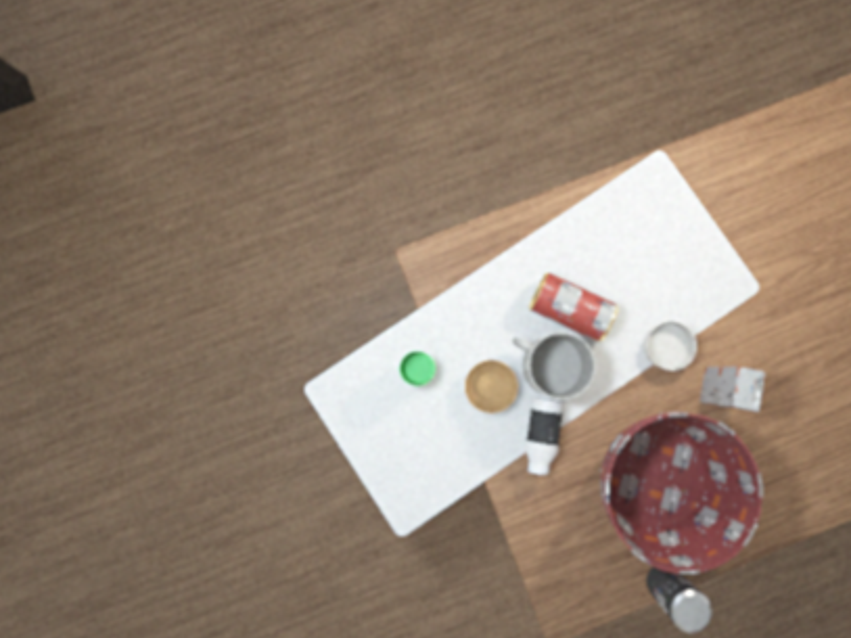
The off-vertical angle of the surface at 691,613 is 90°.
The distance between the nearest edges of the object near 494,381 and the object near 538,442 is 1.0 inches.
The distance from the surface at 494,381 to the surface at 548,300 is 6.1 inches.
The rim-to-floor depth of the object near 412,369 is 2.7 inches.
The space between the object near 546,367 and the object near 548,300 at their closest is 0.5 inches.
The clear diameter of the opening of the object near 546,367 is 3.6 inches.
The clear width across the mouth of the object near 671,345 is 2.8 inches.
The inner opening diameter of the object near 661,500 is 7.9 inches.
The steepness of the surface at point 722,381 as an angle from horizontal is 90°.
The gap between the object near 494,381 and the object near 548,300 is 3.4 inches.
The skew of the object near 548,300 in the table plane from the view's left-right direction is 26°.
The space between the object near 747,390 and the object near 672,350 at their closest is 1.3 inches.
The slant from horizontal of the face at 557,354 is 1°.
